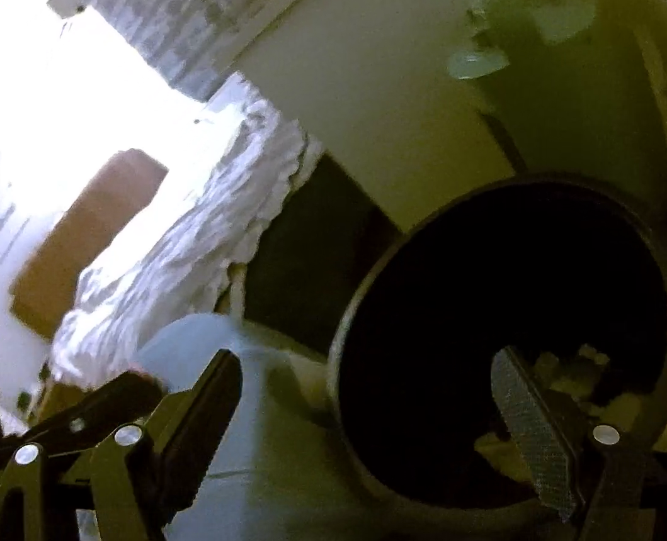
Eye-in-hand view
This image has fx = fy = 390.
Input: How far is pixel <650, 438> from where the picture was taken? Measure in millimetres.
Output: about 123 mm
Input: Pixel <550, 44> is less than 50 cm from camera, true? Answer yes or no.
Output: yes
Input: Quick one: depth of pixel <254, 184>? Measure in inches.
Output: about 38.4 in
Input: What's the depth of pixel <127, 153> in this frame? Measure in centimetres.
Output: about 259.9 cm
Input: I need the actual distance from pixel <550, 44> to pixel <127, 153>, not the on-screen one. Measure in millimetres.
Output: about 3032 mm
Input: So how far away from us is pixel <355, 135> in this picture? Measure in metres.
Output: about 0.630 m
